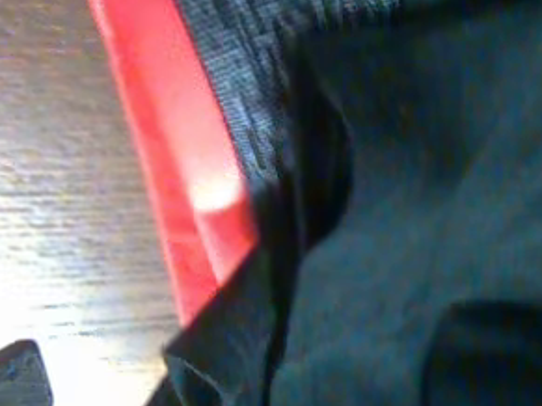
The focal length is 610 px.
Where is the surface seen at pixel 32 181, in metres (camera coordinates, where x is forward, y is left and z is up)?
(0.163, 0.060, 0.006)

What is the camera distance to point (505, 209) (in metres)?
0.146

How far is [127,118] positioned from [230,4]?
7.4 cm

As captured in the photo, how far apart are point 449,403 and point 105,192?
112mm

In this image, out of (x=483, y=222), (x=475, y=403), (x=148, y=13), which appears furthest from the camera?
(x=475, y=403)

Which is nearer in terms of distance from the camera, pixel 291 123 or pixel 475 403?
pixel 291 123

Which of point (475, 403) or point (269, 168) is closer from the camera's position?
point (269, 168)

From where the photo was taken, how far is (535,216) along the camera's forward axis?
0.149m

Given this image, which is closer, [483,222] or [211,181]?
[211,181]

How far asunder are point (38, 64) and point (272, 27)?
8.0cm

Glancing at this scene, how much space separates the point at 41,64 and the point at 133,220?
0.154 feet

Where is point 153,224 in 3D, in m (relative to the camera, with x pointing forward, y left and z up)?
(0.170, 0.031, -0.006)

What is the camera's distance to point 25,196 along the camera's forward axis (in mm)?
165

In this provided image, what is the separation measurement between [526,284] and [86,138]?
0.123 m

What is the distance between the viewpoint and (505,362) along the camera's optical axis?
17.1 cm

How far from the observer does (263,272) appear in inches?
4.50

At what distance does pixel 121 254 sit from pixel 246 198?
0.273 ft

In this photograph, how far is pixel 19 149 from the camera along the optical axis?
0.158m

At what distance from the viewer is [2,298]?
183 millimetres

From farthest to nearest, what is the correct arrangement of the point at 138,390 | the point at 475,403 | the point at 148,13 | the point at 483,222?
the point at 138,390
the point at 475,403
the point at 483,222
the point at 148,13

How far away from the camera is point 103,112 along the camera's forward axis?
0.503ft

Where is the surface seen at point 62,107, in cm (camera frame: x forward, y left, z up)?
(15.2, 5.0, 2.4)

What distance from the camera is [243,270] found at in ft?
0.375
